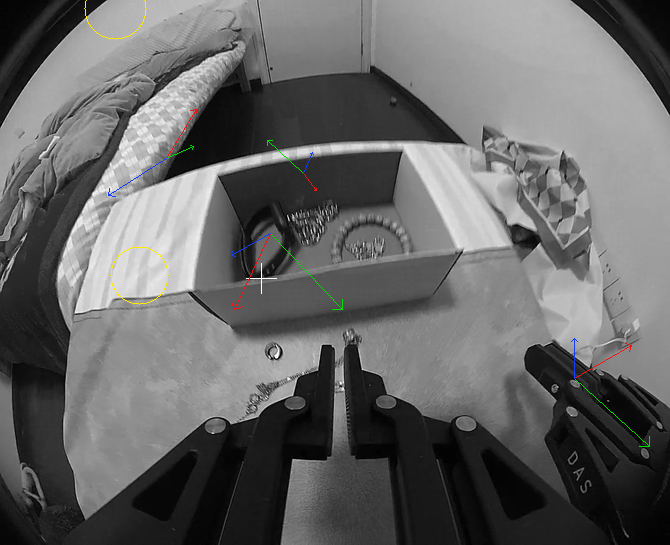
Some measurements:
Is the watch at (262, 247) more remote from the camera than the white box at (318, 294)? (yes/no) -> yes
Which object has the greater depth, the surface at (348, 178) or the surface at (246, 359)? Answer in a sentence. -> Comparing the surface at (246, 359) and the surface at (348, 178), the more distant object is the surface at (348, 178).
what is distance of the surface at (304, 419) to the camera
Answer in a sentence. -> Along the camera's viewing axis, the surface at (304, 419) is 7.1 cm out.
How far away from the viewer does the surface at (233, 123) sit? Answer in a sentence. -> Along the camera's viewing axis, the surface at (233, 123) is 127.0 cm out.
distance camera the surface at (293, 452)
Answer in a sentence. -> The z-distance from the camera to the surface at (293, 452) is 6.1 cm.
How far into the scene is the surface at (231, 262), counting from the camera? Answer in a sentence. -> The distance from the camera to the surface at (231, 262) comes out to 22.0 cm.
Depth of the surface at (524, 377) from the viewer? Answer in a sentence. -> The estimated depth of the surface at (524, 377) from the camera is 17.7 cm.
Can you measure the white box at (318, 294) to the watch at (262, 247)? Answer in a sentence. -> The distance separating the white box at (318, 294) and the watch at (262, 247) is roughly 10.2 cm.
